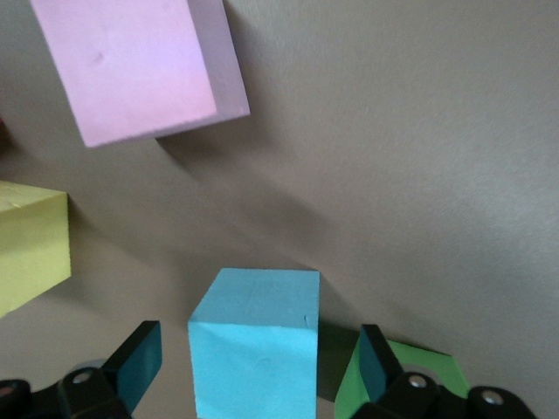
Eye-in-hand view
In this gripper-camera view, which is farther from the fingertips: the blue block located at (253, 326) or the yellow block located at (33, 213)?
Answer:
the yellow block
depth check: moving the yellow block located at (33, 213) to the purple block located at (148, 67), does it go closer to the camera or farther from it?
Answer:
closer
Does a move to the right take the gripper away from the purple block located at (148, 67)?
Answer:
yep
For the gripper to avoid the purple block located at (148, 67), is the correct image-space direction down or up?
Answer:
down
